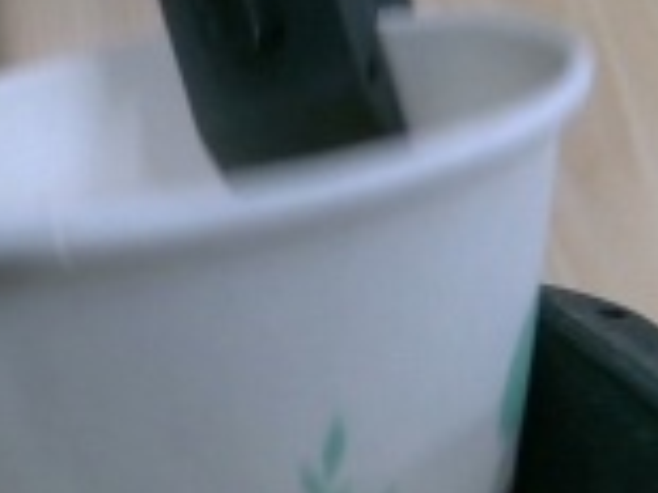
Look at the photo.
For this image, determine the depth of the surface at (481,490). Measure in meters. Around 0.084 m.
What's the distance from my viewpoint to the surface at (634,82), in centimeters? Close to 27.8 cm.
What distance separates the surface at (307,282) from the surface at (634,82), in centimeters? It comes to 23.5 cm.
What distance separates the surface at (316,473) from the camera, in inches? Roughly 2.7 in from the viewpoint.
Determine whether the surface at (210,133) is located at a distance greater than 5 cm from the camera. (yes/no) Yes
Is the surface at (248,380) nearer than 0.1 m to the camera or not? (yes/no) Yes
